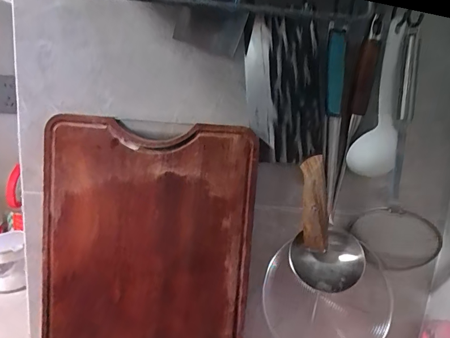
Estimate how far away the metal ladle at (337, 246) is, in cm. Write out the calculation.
Opposite edges: (372, 17), (352, 285)
True size ~ 34.2 cm
Size in pixels = sqrt((372 - 352)**2 + (285 - 17)**2) = 269 px
Focal length ~ 380 px
Depth = focal length * true size / size in pixels = 380 * 34.2 / 269 = 48.3 cm
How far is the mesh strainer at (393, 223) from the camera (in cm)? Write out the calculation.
Opposite edges: (408, 34), (432, 258)
True size ~ 29.4 cm
Size in pixels = sqrt((432 - 408)**2 + (258 - 34)**2) = 225 px
Depth = focal length * true size / size in pixels = 380 * 29.4 / 225 = 49.7 cm
